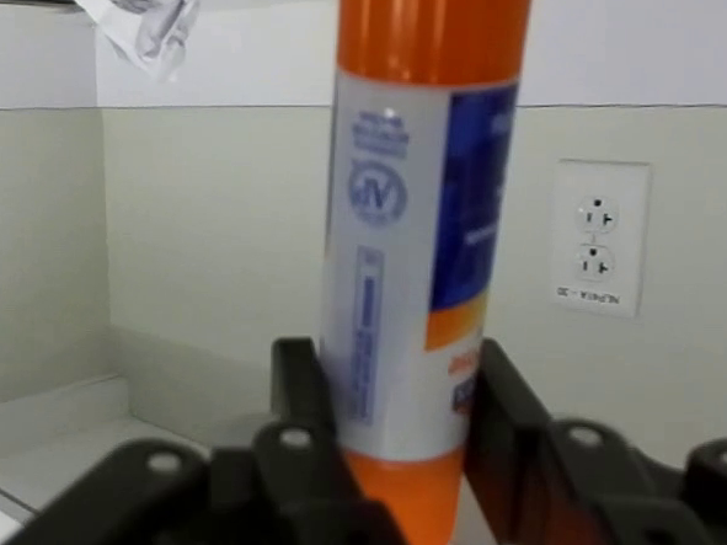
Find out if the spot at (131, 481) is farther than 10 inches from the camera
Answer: Nope.
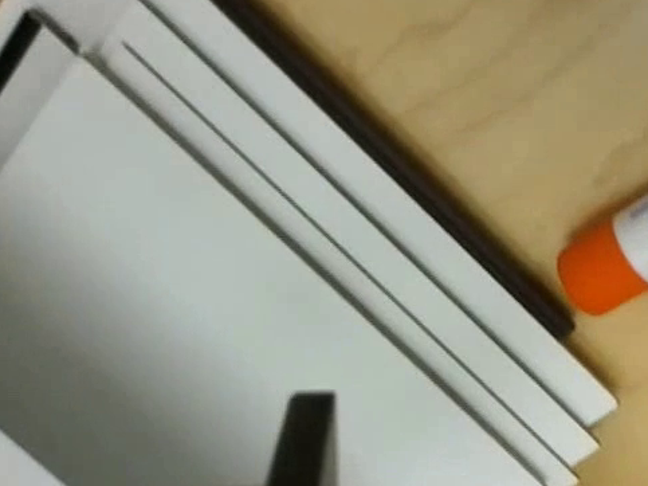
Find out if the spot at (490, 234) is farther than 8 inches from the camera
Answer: Yep.
